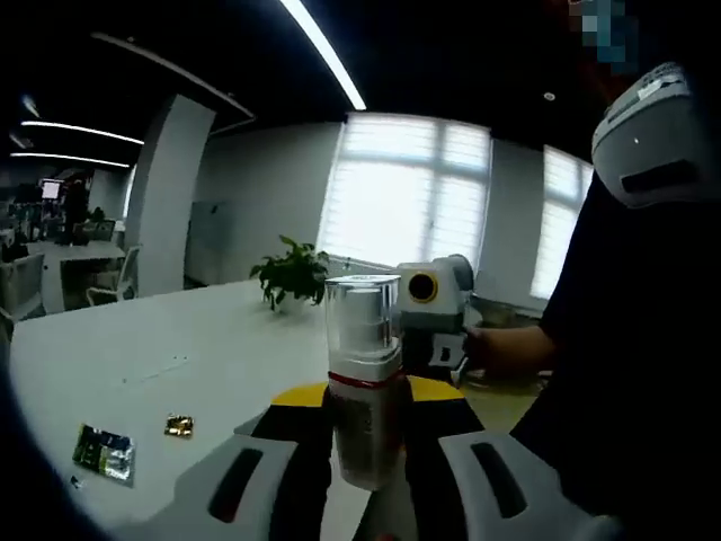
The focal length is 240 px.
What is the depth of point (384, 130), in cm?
243.2
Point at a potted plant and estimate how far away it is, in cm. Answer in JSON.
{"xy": [291, 278], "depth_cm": 101.1}
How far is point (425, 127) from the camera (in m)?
2.307
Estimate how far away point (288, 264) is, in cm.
103.2
